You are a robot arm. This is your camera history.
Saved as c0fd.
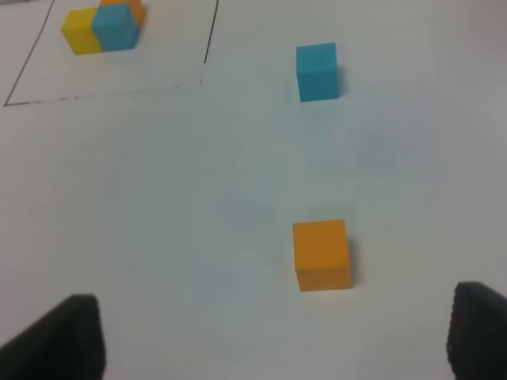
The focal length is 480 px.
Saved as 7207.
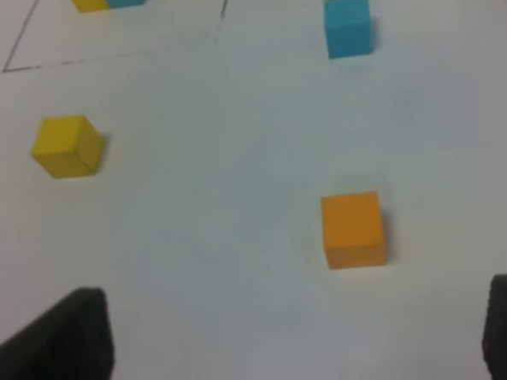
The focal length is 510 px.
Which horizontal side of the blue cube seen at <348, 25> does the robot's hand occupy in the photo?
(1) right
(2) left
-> (2) left
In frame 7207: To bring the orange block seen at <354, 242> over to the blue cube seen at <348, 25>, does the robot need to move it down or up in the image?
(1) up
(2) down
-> (1) up
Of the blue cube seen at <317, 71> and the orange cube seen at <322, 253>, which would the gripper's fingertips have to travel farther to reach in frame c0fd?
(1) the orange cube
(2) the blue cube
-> (2) the blue cube
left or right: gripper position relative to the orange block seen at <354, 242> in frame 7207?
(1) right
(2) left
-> (2) left
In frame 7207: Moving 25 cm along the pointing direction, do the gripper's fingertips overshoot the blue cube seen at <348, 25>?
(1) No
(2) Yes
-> (1) No
